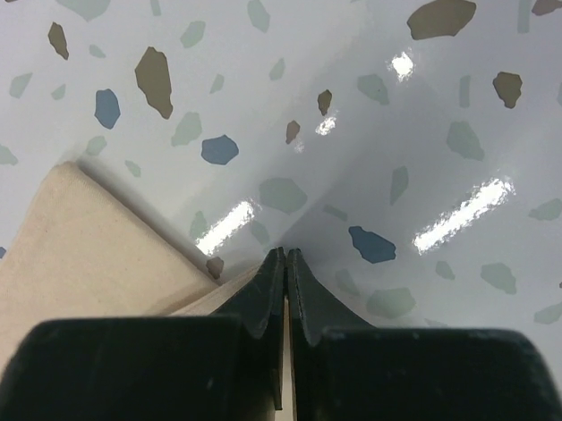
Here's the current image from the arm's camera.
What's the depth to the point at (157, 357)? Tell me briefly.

The point at (157, 357) lies at roughly 0.032m from the camera.

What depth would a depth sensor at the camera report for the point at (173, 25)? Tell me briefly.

Relative to the camera, the point at (173, 25) sits at a depth of 0.136m.

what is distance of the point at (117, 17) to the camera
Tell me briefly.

The distance from the camera to the point at (117, 17) is 0.139m.

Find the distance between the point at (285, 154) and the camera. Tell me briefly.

The point at (285, 154) has a depth from the camera of 0.140m.

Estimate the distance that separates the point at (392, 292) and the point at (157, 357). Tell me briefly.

The distance of the point at (392, 292) from the point at (157, 357) is about 0.132m.

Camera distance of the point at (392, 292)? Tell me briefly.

Along the camera's viewing axis, the point at (392, 292) is 0.148m out.

